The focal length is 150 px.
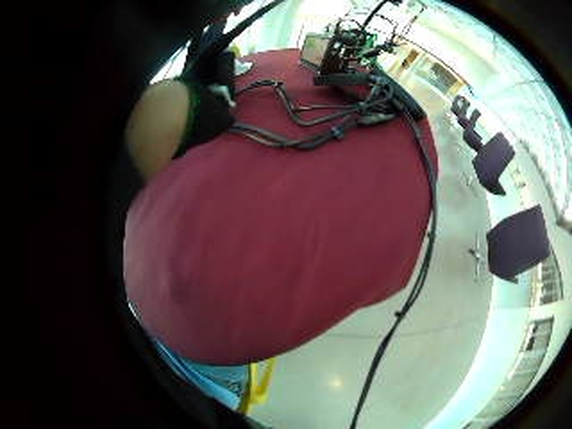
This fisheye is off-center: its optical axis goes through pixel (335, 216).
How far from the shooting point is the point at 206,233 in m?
0.10

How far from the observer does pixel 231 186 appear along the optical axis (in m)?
0.11

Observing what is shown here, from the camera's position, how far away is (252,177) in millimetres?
120

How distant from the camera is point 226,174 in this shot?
11.3 centimetres

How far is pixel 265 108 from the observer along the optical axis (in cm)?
14.5

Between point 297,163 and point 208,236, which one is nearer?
point 208,236

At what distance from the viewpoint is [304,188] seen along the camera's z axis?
0.433 feet

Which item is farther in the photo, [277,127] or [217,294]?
[277,127]

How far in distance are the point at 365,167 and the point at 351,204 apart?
0.05 meters

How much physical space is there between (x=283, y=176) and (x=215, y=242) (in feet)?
0.29

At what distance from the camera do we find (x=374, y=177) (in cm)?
15.8

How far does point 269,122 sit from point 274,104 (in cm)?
4.1

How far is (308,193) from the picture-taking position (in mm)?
132

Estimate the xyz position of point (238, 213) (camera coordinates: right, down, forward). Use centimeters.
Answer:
(-8.4, -0.2, 10.9)

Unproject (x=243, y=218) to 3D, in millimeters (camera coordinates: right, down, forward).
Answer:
(-78, 2, 110)

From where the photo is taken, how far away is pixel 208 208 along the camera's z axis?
10.1cm

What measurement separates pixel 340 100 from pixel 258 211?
0.20 meters

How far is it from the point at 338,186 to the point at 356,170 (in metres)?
0.03

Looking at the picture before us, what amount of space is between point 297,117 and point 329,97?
78mm

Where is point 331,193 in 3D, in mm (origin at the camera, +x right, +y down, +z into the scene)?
(-4, -21, 138)
